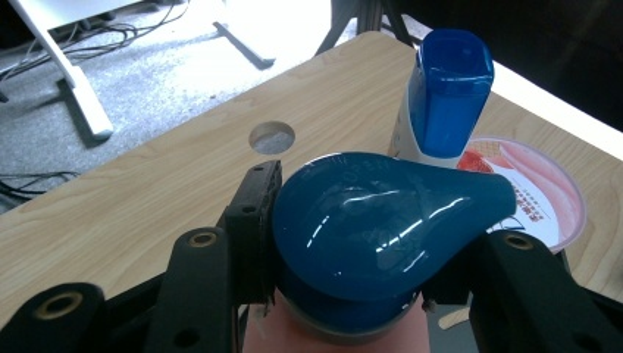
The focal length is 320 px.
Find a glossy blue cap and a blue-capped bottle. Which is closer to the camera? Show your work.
Glossy blue cap: pixel (376, 215), depth ≈ 7.3 cm
Blue-capped bottle: pixel (448, 87), depth ≈ 13.6 cm
Depths: 7.3 < 13.6
Closer: glossy blue cap
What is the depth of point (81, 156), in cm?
113.9
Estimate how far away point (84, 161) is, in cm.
112.7
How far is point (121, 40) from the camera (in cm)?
159.6
